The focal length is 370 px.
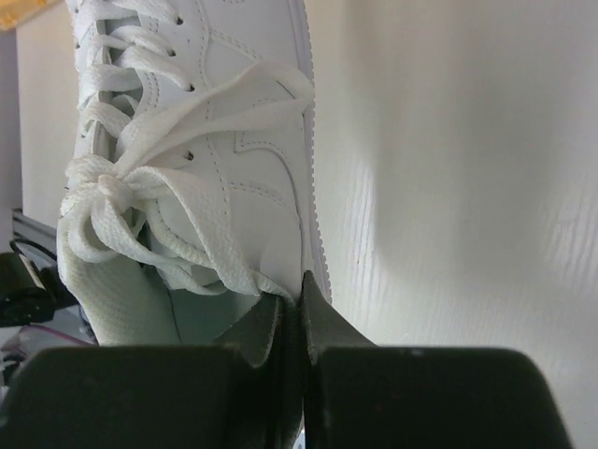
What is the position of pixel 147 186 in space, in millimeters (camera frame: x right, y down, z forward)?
(-43, -11, 103)

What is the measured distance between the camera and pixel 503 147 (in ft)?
0.77

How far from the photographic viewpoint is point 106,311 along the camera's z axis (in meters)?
0.12

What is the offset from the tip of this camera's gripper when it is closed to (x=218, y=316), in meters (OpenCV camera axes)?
(-0.028, 0.013, -0.013)

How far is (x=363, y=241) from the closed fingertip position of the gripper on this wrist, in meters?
0.16

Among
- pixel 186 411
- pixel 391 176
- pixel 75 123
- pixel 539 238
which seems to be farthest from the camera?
pixel 75 123

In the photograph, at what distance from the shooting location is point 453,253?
0.26 m

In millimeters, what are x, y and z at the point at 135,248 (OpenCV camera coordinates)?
(-46, 7, 104)

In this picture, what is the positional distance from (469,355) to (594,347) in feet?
0.84

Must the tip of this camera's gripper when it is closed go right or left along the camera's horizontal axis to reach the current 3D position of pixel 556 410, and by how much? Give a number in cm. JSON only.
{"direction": "right", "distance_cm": 2.5}

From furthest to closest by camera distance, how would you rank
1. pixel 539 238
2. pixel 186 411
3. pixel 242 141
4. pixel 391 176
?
1. pixel 391 176
2. pixel 539 238
3. pixel 242 141
4. pixel 186 411

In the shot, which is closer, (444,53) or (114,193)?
(114,193)

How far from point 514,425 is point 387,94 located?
0.900ft

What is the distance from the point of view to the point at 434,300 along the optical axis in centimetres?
27.1

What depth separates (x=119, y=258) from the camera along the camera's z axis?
0.380 feet

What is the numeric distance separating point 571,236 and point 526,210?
2.9cm

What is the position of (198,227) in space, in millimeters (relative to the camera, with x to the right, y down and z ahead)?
(-27, 1, 101)

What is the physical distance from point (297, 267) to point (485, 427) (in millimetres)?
97

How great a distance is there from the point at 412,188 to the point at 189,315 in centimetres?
19.5

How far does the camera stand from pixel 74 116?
53.1cm

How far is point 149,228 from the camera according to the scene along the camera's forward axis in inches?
4.29

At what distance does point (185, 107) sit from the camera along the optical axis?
11.3 cm

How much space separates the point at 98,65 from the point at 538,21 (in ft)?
0.80

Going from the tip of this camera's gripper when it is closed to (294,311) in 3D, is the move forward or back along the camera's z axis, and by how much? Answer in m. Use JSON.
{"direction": "back", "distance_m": 0.046}

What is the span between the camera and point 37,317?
0.46 m

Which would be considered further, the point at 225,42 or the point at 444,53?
the point at 444,53

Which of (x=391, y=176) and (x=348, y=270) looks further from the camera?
(x=348, y=270)
